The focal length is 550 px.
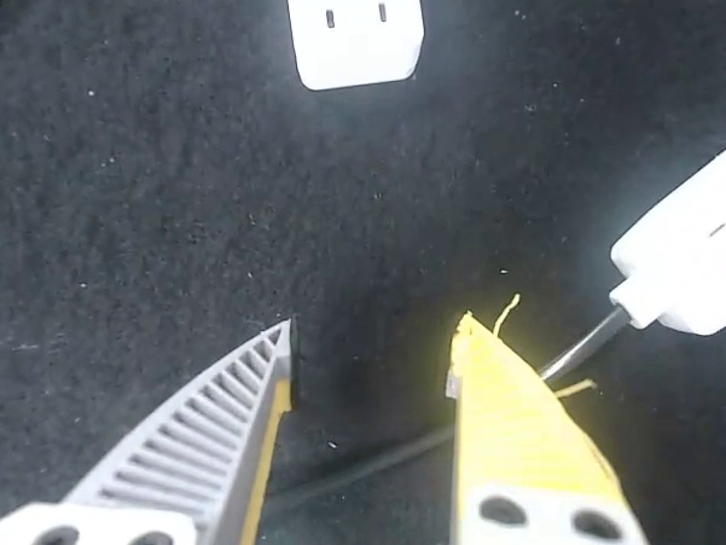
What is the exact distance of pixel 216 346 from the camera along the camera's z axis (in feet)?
0.469

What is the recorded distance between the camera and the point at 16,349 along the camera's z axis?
14.1cm

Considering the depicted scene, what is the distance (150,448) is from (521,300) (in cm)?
10.0

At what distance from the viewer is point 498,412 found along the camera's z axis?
97mm

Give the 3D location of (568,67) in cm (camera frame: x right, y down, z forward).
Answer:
(5.7, -5.7, 15.2)

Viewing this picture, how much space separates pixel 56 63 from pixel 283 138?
0.205 ft

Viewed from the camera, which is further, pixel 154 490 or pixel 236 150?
pixel 236 150

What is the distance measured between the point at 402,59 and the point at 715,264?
0.280 feet

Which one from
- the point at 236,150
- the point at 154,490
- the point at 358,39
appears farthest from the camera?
the point at 236,150

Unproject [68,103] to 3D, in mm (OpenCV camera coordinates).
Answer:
(-77, -44, 142)

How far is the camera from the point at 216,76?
5.66 inches

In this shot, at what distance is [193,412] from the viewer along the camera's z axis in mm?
90

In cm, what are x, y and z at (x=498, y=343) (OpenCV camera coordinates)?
(2.7, 1.4, 11.0)

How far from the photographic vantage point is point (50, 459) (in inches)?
5.54

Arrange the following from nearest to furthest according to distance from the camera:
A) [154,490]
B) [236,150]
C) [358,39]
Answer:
1. [154,490]
2. [358,39]
3. [236,150]

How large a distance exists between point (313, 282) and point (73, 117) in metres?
0.076

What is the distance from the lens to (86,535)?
67 millimetres

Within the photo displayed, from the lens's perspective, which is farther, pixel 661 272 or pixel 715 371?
pixel 715 371

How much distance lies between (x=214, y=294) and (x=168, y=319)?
1.3cm

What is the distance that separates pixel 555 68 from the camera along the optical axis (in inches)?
5.96

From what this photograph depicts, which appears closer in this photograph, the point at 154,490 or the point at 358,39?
the point at 154,490

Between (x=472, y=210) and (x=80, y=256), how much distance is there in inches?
4.08

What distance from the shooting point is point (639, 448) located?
15.1cm
